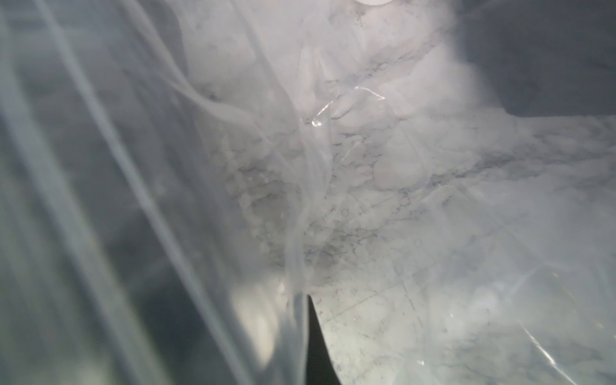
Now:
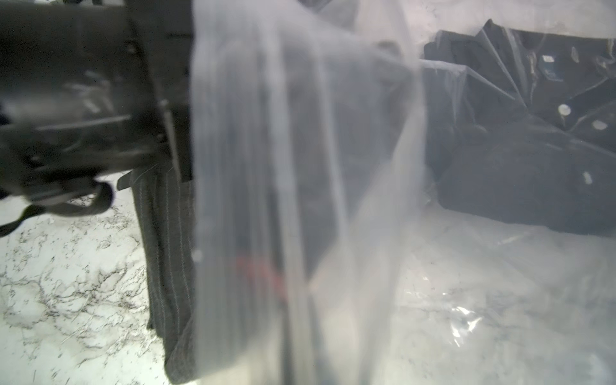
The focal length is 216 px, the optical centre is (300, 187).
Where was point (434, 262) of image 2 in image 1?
[448, 290]
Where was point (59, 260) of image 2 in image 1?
out of view
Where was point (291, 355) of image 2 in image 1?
moved
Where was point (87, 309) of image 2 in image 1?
out of view
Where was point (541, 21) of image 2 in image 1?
out of view
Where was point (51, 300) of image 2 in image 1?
out of view
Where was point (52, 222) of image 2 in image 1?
out of view
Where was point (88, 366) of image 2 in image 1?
out of view
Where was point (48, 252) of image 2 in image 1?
out of view
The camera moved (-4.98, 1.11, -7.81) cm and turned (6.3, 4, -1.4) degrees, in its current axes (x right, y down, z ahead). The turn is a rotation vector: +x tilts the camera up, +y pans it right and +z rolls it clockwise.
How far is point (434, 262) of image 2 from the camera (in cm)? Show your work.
Match in image 1: (448, 290)
Lens distortion: small, but non-square pixels can throw off triangulation
Estimated depth ≈ 22.2 cm
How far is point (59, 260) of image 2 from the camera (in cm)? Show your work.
Match in image 1: out of view, so can't triangulate
Estimated depth ≈ 24.0 cm
